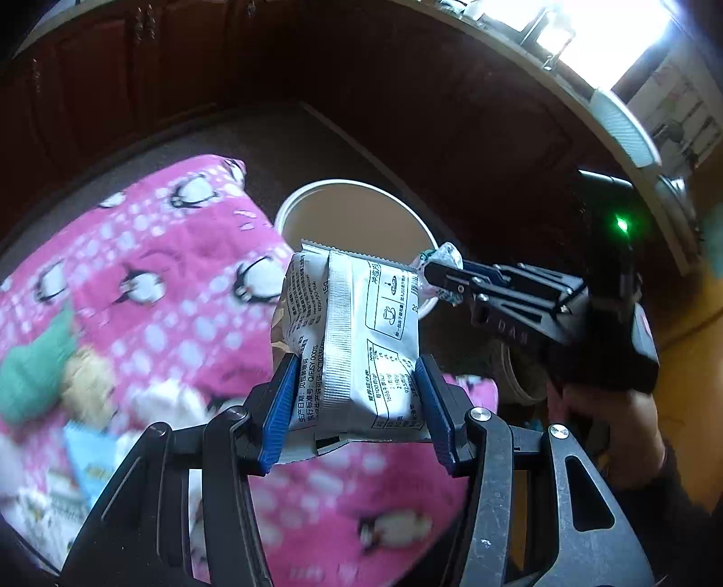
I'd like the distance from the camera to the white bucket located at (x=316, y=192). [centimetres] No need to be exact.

41

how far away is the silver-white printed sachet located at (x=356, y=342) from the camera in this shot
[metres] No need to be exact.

0.11

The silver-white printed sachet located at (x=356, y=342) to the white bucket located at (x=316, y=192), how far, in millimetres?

351

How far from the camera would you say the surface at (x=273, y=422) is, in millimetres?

74

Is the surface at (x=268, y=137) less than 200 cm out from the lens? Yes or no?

yes

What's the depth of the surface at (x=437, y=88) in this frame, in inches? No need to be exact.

30

